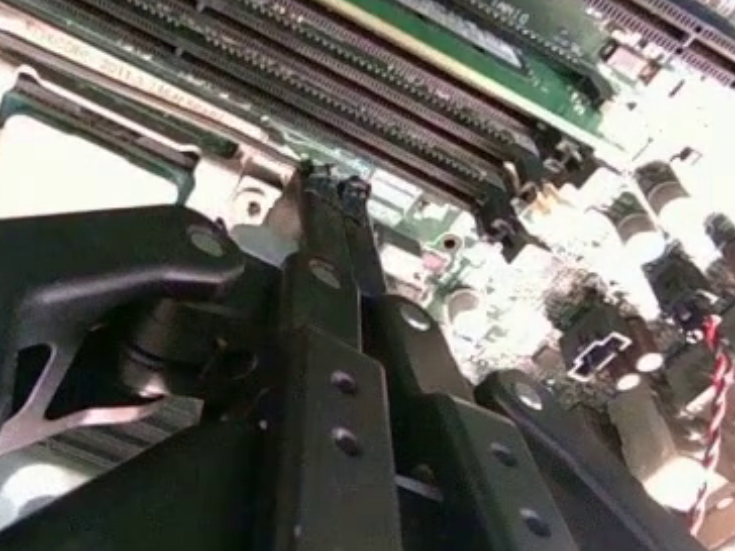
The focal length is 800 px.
The camera is separated from the spot at pixel (689, 471) by 192 mm.
The scene depth at the spot at pixel (271, 483) is 77 mm.
From where the picture was taken, the spot at pixel (200, 376) is about 109 mm away.
Looking through the camera, the spot at pixel (152, 210) is about 110 mm away.
The depth of the spot at pixel (414, 245) is 182 mm.
